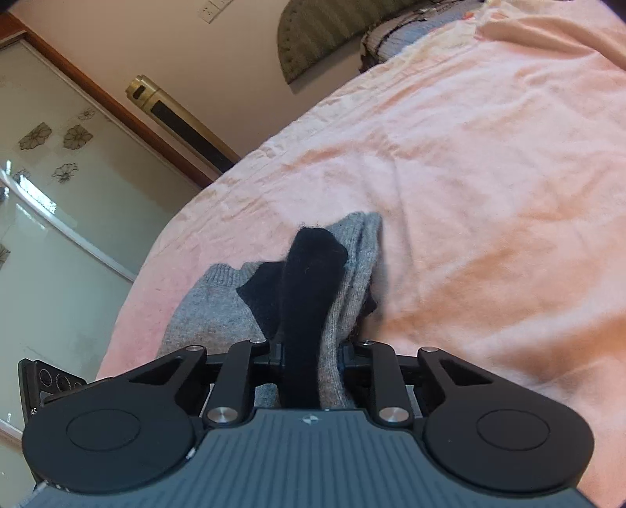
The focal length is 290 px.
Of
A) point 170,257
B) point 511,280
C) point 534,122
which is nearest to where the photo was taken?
point 511,280

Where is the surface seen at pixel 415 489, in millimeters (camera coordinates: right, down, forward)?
(18, 39, 35)

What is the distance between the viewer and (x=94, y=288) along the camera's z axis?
841 millimetres

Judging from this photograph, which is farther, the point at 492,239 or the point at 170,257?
the point at 170,257

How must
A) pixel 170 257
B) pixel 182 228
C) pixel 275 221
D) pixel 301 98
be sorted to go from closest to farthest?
pixel 275 221, pixel 170 257, pixel 182 228, pixel 301 98

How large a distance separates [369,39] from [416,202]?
38.70 inches

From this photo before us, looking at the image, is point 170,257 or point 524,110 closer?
point 524,110

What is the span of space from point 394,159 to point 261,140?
1.245m

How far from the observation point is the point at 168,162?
1403mm

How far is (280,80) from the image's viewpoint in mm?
1103

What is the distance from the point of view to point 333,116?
41.0cm

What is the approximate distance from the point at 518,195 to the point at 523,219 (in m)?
0.019

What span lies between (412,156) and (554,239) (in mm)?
141

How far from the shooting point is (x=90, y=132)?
1025 mm

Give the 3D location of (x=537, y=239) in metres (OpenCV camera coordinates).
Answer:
(0.114, -0.011, 0.113)

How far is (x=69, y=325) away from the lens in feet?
2.329

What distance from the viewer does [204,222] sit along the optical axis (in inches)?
21.01

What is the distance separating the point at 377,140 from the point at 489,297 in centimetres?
21.0

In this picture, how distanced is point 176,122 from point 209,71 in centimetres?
29.1

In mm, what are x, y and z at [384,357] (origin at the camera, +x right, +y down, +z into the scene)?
(23, 30, 85)

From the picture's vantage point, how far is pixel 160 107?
998 millimetres

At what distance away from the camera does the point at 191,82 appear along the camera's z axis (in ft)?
3.608

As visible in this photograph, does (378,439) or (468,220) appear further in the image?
(468,220)
